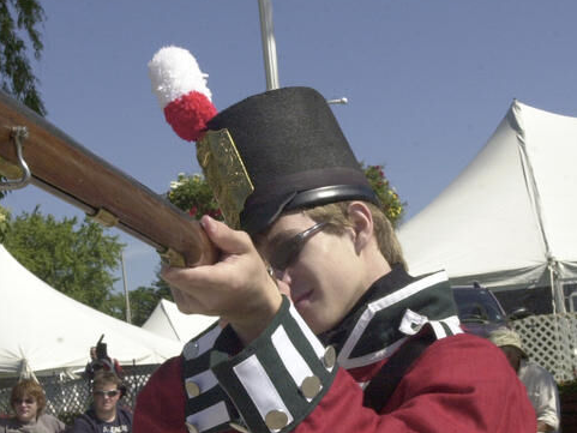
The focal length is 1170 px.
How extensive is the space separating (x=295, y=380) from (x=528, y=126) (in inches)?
887

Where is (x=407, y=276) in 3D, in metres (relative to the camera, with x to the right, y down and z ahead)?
(0.22, 0.11, 2.16)

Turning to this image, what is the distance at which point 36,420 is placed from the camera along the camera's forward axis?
1016 centimetres

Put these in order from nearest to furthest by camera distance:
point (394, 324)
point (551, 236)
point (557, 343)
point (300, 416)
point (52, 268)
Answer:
point (300, 416) < point (394, 324) < point (557, 343) < point (551, 236) < point (52, 268)

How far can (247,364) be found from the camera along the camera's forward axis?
1698mm

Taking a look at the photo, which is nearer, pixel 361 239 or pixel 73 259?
pixel 361 239

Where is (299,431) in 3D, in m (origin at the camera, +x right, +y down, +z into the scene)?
(0.02, 0.31, 1.66)

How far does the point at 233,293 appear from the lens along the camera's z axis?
171 cm

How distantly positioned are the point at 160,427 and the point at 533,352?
11356 mm

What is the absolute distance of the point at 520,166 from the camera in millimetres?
22855

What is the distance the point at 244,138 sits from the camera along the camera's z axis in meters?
2.31

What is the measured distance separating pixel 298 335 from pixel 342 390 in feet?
0.35

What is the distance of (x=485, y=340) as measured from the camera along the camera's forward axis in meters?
2.06

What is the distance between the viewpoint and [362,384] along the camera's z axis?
2057mm

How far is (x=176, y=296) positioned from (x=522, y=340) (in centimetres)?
1176

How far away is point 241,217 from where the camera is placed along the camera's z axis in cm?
220

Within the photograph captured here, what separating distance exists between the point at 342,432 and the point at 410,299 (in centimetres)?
47

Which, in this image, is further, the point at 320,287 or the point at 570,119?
the point at 570,119

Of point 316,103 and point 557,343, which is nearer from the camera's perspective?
point 316,103

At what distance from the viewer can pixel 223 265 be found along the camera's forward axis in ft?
5.56

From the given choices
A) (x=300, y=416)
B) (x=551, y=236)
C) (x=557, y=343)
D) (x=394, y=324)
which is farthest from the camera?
(x=551, y=236)

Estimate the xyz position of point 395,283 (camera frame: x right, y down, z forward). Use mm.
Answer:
(193, 122, 2130)

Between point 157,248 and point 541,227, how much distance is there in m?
20.1
